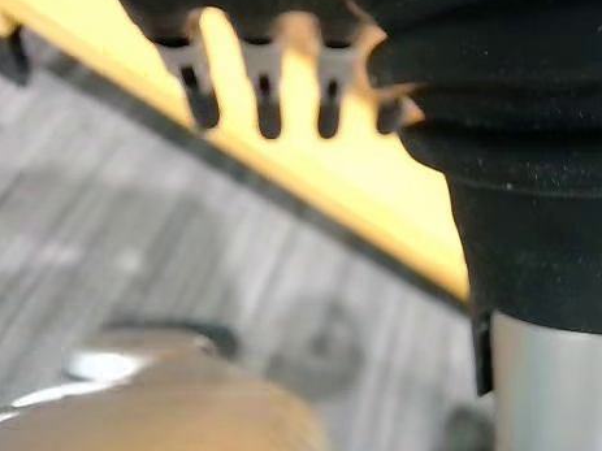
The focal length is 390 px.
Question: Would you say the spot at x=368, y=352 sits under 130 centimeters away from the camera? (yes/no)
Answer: Yes

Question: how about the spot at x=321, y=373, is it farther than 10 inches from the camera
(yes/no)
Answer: Yes

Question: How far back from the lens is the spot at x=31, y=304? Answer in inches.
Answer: The depth of the spot at x=31, y=304 is 17.5 inches.

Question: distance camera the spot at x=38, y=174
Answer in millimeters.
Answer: The spot at x=38, y=174 has a depth from the camera of 474 millimeters.

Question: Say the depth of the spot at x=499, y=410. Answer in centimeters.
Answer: The distance from the camera to the spot at x=499, y=410 is 7.7 centimeters.

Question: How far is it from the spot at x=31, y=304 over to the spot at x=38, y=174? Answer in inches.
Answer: The spot at x=31, y=304 and the spot at x=38, y=174 are 6.3 inches apart.

